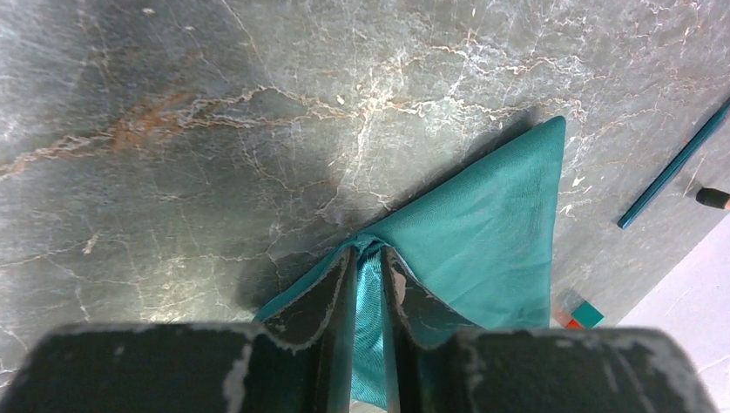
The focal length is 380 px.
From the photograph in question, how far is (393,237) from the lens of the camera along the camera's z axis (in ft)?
0.528

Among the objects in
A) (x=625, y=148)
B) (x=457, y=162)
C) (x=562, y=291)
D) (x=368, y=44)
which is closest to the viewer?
(x=368, y=44)

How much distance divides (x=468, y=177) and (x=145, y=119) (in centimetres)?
12.1

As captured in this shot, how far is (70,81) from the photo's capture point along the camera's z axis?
0.078 m

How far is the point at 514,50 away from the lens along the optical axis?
136 mm

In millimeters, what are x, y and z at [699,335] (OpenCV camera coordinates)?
(585, 226, 642)

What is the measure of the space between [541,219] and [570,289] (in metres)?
0.203

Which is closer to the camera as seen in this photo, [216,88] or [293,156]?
[216,88]

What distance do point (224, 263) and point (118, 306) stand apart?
0.108 ft

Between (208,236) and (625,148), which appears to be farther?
(625,148)

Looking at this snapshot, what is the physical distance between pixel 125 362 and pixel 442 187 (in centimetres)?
14.1

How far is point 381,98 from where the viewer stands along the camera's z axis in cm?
12.0

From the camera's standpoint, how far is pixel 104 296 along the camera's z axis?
0.113 metres

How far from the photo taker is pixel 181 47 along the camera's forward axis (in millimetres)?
84

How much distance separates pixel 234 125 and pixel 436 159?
0.266 ft

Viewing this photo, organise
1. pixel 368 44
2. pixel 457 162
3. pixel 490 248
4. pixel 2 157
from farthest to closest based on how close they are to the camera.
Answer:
pixel 490 248, pixel 457 162, pixel 368 44, pixel 2 157

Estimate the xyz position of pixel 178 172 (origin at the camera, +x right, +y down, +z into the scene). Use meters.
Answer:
(-0.050, -0.009, 0.101)

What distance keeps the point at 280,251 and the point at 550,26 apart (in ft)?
0.427

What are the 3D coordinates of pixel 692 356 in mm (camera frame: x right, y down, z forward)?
(578, 265, 646)

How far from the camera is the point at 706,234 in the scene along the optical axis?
0.616m

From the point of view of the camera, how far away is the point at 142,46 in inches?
3.17

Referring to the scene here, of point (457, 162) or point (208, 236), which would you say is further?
point (457, 162)

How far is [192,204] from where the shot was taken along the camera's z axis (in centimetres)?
10.9
